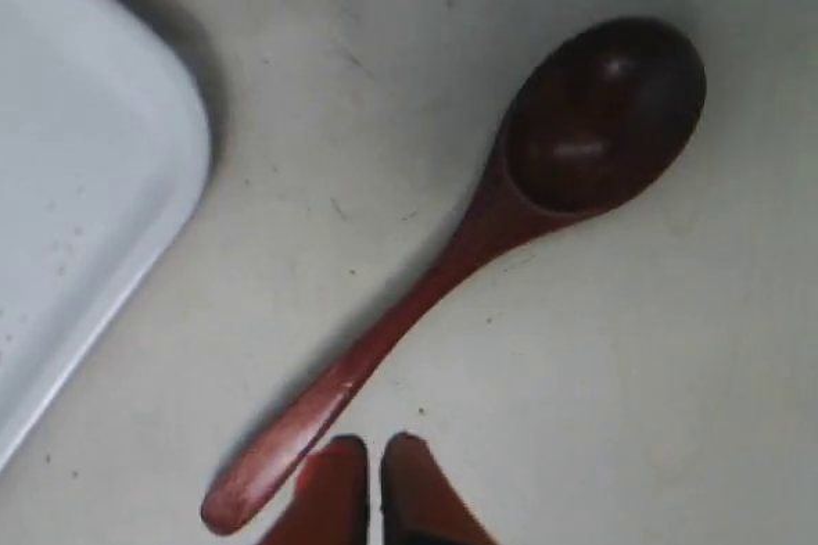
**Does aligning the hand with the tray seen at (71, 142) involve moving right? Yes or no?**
no

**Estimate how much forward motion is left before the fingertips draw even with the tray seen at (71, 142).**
Roughly 8.9 cm.

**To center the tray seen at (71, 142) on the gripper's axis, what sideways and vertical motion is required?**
8.3 cm to the left; 4.7 cm up.

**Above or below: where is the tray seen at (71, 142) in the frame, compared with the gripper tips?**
Above.

